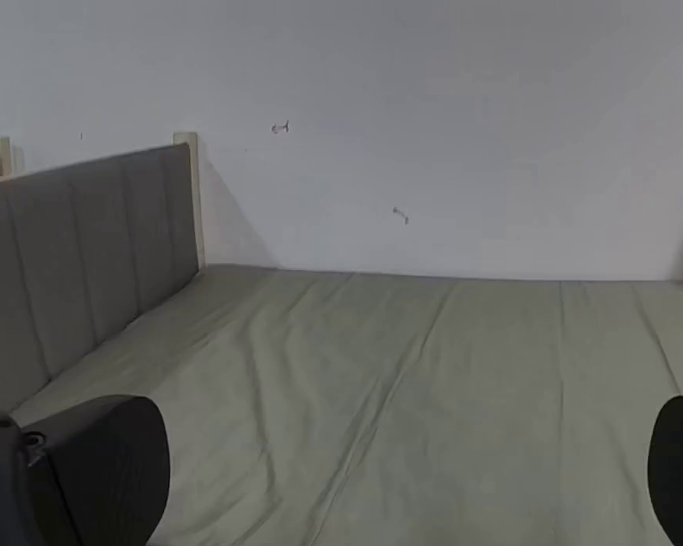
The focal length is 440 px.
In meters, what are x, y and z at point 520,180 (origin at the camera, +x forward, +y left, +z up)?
(1.059, -0.459, 0.231)

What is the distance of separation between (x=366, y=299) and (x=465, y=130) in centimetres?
48.9

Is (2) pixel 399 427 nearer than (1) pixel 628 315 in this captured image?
Yes

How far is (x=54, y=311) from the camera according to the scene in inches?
28.08

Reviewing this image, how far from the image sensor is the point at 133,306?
95.0cm

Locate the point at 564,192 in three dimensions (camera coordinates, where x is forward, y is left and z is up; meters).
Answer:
(1.045, -0.582, 0.200)

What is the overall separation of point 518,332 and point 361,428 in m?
0.423

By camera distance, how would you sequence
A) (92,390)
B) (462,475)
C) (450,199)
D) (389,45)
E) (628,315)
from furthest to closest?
(450,199) > (389,45) > (628,315) > (92,390) > (462,475)

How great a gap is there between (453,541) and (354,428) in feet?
0.764

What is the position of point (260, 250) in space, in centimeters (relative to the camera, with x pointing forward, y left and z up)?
(127.2, 23.3, 6.0)

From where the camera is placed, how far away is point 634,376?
0.668 meters

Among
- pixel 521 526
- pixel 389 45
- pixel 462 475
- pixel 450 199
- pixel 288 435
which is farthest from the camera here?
pixel 450 199

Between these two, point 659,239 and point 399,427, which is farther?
point 659,239

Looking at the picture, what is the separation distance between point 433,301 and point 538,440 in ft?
1.634

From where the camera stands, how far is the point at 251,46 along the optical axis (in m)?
1.068

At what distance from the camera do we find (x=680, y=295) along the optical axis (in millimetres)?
947

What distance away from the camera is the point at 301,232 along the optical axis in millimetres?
1227

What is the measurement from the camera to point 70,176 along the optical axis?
730mm

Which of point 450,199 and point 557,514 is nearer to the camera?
point 557,514

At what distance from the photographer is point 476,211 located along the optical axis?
111.0 cm

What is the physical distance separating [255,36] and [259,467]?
1.017m

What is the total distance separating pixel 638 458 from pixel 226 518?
1.753 ft

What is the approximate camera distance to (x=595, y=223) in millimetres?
1056
